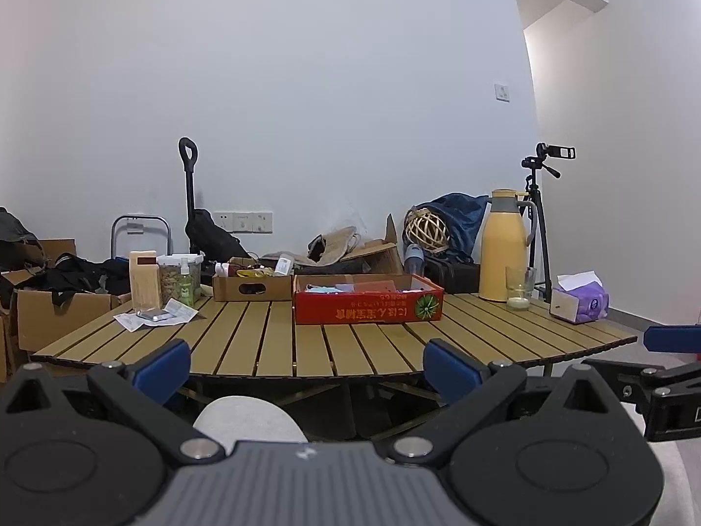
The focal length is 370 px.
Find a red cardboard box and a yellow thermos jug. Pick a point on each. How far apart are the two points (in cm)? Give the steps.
Red cardboard box: at (378, 306), depth: about 75.8 cm
Yellow thermos jug: at (506, 242), depth: about 88.7 cm
Offset across the image: about 41.4 cm
Depth offset = 88.7 - 75.8 = 12.9 cm
Distance = sqrt(offset across the image^2 + depth offset^2) = sqrt(41.4^2 + 12.9^2) = 43.4 cm
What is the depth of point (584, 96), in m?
2.018
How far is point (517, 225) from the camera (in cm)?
88.5
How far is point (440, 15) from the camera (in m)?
1.522
